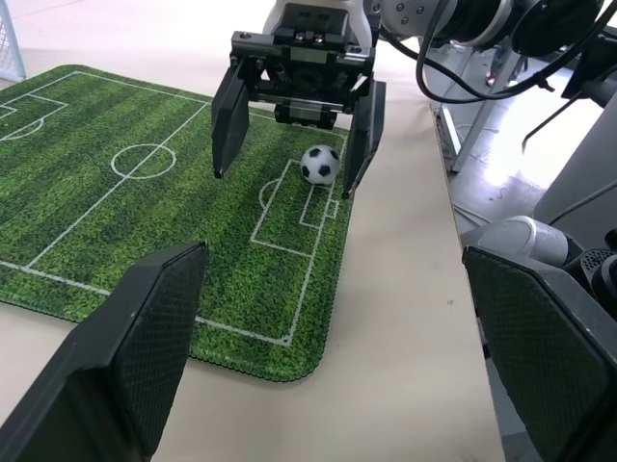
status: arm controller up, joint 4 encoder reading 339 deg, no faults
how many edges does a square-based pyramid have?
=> 8 edges
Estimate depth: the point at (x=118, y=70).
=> about 307 millimeters
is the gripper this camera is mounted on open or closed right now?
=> Open, fingers spread wide
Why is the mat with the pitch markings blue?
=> It's actually green, printed to look like grass.
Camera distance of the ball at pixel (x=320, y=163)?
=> about 208 millimeters
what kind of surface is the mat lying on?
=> It's lying on a plain, pale tabletop.
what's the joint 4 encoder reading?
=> Joint 4 encoder reads 339 deg.
